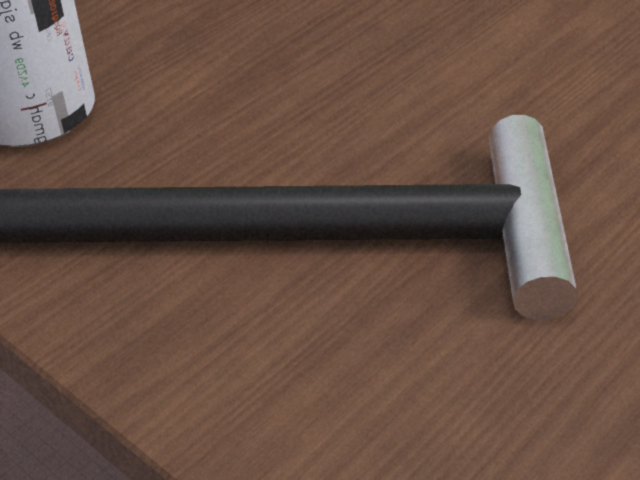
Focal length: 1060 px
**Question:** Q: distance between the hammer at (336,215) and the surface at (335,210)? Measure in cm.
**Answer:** About 0.2 cm

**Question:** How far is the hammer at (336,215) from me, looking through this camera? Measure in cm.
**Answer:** About 47.6 cm

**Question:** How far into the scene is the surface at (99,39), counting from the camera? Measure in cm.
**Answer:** About 62.6 cm

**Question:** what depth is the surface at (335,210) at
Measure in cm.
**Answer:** About 47.5 cm

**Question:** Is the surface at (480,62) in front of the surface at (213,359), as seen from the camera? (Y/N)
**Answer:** N

